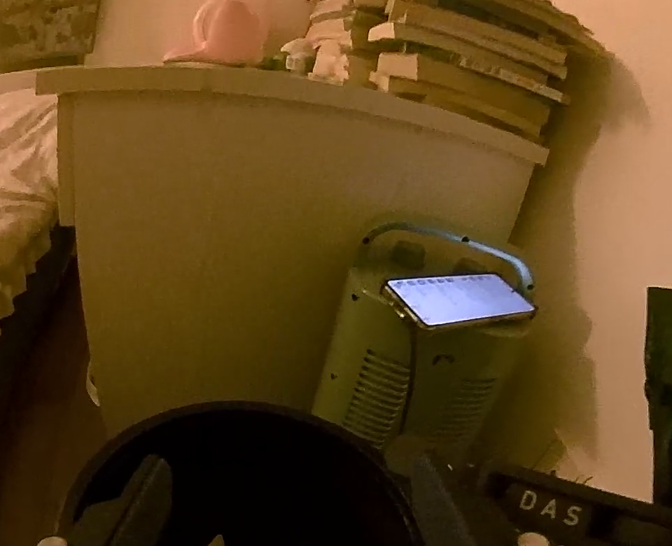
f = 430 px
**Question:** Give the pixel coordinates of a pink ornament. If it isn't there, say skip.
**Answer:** (225, 31)

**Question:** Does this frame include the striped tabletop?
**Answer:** no

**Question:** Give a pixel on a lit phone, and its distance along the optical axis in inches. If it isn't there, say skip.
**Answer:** (460, 299), 16.0 in

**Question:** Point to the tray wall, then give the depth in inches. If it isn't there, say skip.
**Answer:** skip

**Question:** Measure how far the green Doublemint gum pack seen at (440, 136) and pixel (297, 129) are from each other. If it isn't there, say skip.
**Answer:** skip

